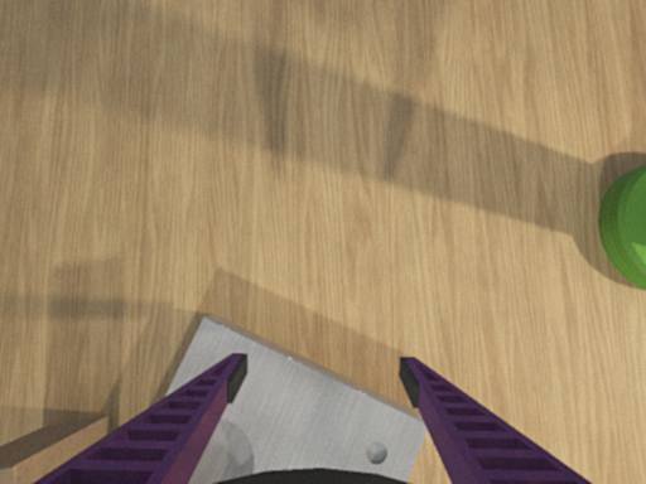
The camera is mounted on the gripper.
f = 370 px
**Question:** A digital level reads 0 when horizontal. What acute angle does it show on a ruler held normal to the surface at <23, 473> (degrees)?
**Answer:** 1

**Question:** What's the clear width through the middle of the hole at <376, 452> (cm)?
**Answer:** 1.2

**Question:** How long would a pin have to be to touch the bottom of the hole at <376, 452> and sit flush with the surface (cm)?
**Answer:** 0.4

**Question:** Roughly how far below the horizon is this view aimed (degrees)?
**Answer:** 82

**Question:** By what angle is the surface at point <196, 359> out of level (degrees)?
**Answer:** 0

